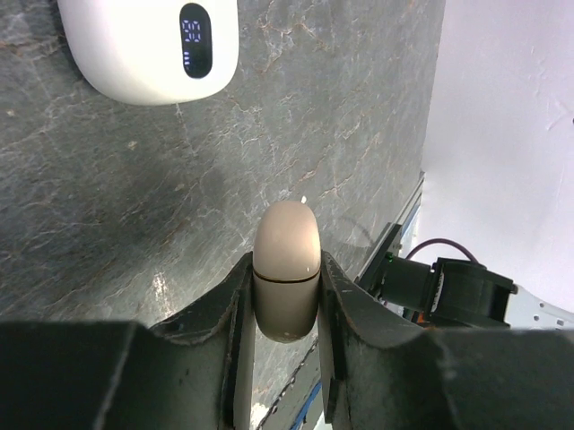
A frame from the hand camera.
Input: The white earbud: how wide?
a) 4 centimetres b) 2 centimetres
Output: b)
Input: longest dimension the white earbud
a) 7 centimetres b) 5 centimetres
Output: b)
Input: what's the real distance the white earbud at pixel <288, 245> to the cream charging case at pixel <150, 53>
a) 11 centimetres b) 4 centimetres c) 6 centimetres d) 2 centimetres
Output: c)
Input: hey which is further back, the cream charging case at pixel <150, 53> or the white earbud
a) the white earbud b) the cream charging case
Output: a)
